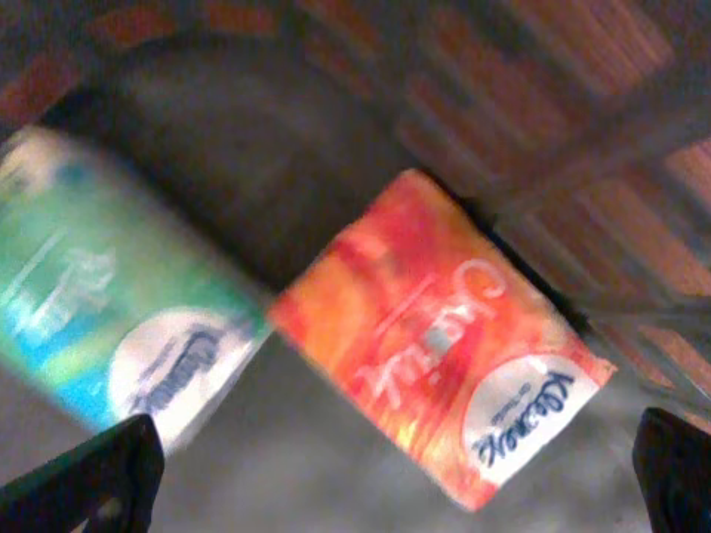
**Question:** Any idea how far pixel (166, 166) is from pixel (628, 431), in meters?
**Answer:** Approx. 0.158 metres.

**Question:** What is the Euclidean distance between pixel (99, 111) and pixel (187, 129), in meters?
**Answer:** Approx. 0.025 metres.

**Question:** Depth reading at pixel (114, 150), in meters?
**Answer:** Approx. 0.144 metres.

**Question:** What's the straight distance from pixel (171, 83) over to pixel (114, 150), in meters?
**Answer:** Approx. 0.025 metres.

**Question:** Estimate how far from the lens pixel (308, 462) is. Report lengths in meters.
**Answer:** Approx. 0.146 metres.

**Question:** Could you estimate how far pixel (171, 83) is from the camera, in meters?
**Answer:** Approx. 0.142 metres.

